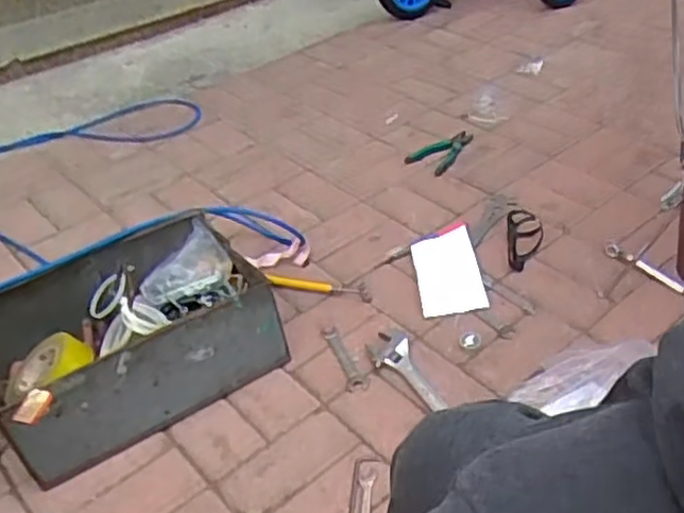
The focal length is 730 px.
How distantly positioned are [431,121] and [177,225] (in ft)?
2.364

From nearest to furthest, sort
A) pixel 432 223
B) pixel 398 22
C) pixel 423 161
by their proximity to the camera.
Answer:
pixel 432 223 → pixel 423 161 → pixel 398 22

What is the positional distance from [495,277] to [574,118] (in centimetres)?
56.7

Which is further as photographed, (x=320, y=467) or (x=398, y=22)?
(x=398, y=22)

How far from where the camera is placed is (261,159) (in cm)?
166.5

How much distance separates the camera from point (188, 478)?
1067 millimetres

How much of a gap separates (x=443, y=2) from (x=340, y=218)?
97.5 cm

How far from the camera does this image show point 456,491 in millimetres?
396

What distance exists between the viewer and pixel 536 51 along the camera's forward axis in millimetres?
1916

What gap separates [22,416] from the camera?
3.251 ft

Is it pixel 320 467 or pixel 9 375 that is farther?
pixel 9 375

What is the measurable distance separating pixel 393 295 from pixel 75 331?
0.511 m

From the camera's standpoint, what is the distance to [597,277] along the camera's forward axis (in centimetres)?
125.4

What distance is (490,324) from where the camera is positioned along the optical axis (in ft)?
3.962

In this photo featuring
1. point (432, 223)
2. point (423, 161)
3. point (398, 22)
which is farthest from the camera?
point (398, 22)

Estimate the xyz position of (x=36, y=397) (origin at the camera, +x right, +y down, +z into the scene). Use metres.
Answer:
(-0.380, 0.180, 0.989)

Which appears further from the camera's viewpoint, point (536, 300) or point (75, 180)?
point (75, 180)

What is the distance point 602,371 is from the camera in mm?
973

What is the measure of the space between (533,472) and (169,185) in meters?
1.351

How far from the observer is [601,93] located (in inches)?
66.54

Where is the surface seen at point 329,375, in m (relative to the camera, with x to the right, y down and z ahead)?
(-0.017, 0.189, 1.169)

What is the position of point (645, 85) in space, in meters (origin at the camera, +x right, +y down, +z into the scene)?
(0.723, -0.411, 1.655)

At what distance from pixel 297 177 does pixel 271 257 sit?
11.63 inches
